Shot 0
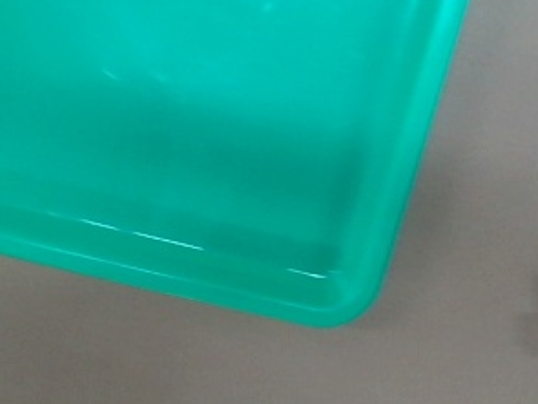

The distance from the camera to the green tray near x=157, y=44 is 44 cm.
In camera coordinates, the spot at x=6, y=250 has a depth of 45 cm.
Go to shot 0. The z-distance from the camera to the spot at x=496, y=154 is 46 cm.
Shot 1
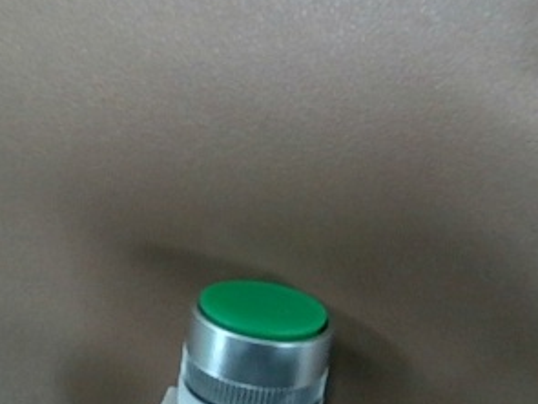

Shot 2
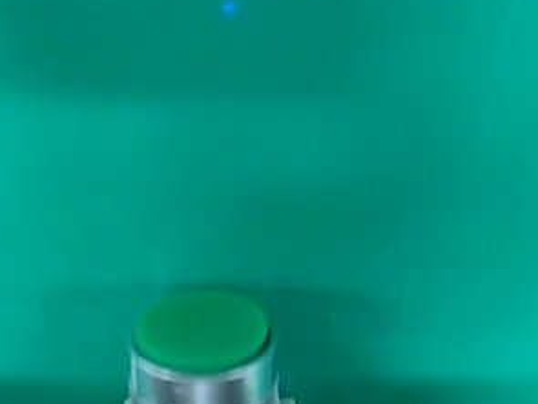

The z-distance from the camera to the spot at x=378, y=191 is 13 cm.
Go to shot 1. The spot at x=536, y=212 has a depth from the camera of 14 cm.
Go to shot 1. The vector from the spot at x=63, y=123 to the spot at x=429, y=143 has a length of 7 cm.
